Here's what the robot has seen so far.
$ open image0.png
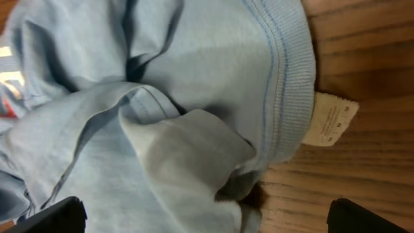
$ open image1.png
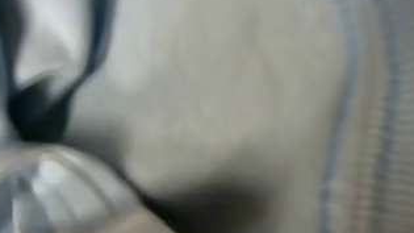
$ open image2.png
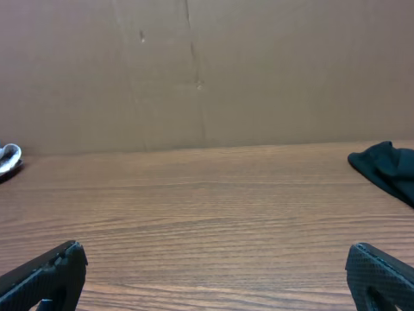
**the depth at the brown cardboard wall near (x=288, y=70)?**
~568 mm

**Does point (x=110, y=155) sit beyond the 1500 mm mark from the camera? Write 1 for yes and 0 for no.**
0

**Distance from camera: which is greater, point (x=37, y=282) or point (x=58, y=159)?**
point (x=58, y=159)

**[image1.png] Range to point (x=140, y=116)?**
~109 mm

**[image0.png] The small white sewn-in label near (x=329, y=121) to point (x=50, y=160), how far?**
~161 mm

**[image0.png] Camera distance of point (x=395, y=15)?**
~112 mm

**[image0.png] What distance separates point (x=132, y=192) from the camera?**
~158 mm

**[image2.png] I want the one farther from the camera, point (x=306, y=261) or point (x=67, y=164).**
point (x=67, y=164)

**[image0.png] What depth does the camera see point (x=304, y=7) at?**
~124 mm

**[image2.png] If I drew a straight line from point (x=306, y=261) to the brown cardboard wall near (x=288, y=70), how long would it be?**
~390 mm

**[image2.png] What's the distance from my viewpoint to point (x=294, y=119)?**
~609 mm

